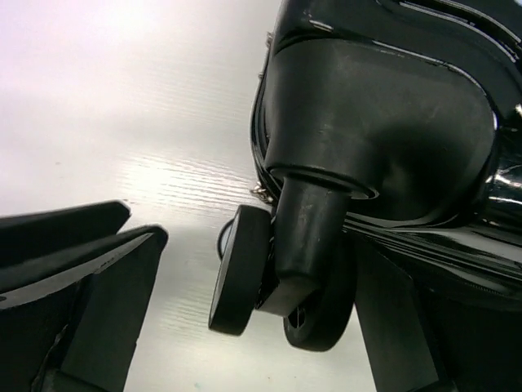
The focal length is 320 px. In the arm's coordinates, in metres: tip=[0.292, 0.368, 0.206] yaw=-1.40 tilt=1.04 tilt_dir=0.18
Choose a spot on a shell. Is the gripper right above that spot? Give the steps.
Shell: at (384, 106)
Going straight down, the gripper lands at: (251, 240)
Error right in the picture ~ 0.048 m
Error up in the picture ~ 0.041 m
Picture right, in the arm's axes = (cos(yaw), sin(yaw)) = (cos(-1.40), sin(-1.40)) = (0.170, -0.985)
Picture up, in the arm's axes = (-sin(yaw), cos(yaw)) = (0.985, 0.170)
Move = error right * picture right + error up * picture up = 0.048 * (0.170, -0.985) + 0.041 * (0.985, 0.170) = (0.049, -0.040) m
New position = tip + move = (0.292, 0.368) + (0.049, -0.040) = (0.341, 0.328) m
Length of the move = sqrt(0.049**2 + (-0.040)**2) = 0.063 m
Lined up (within 0.02 m)? 0.063 >= 0.02, so no
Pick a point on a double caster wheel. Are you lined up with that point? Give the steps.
Double caster wheel: at (241, 269)
Going straight down, the gripper lands at: (251, 240)
Error right in the picture ~ -0.001 m
Error up in the picture ~ -0.012 m
Picture right, in the arm's axes = (cos(yaw), sin(yaw)) = (cos(-1.40), sin(-1.40)) = (0.170, -0.985)
Picture up, in the arm's axes = (-sin(yaw), cos(yaw)) = (0.985, 0.170)
Move = error right * picture right + error up * picture up = -0.001 * (0.170, -0.985) + (-0.012) * (0.985, 0.170) = (-0.012, -0.001) m
New position = tip + move = (0.292, 0.368) + (-0.012, -0.001) = (0.280, 0.367) m
Length of the move = sqrt((-0.012)**2 + (-0.001)**2) = 0.012 m
Lined up (within 0.02 m)? 0.012 < 0.02, so yes
